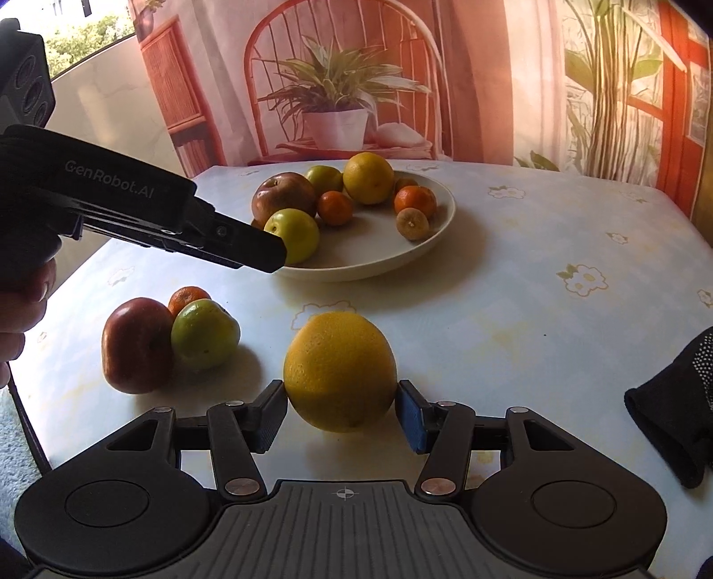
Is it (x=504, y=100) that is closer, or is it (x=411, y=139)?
(x=504, y=100)

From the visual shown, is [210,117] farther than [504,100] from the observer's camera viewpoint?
Yes

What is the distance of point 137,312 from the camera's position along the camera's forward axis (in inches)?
7.93

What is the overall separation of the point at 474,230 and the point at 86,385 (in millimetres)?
394

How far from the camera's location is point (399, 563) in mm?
39

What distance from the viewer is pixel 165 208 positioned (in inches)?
4.20

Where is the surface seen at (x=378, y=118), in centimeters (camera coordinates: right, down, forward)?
(7.0, -35.7, 53.9)

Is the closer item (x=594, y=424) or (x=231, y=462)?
(x=231, y=462)

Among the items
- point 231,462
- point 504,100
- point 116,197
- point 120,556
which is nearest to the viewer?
point 120,556

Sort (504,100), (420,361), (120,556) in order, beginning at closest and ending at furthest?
(120,556) → (420,361) → (504,100)

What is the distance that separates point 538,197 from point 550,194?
0.023 meters

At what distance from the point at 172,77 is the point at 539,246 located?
0.889 meters

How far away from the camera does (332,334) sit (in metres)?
0.123

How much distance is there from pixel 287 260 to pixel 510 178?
12.30 inches

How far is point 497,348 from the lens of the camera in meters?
0.188

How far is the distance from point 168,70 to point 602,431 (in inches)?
39.91

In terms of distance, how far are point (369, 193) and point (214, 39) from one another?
0.597 m

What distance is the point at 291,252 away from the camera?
10.76 inches

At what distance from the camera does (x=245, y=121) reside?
65.9 centimetres

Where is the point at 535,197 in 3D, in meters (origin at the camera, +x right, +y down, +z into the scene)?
(0.227, -0.132, 0.322)

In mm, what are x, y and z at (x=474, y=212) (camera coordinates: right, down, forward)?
(139, -102, 313)

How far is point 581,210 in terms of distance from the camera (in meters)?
0.290

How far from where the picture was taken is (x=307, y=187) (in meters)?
0.309
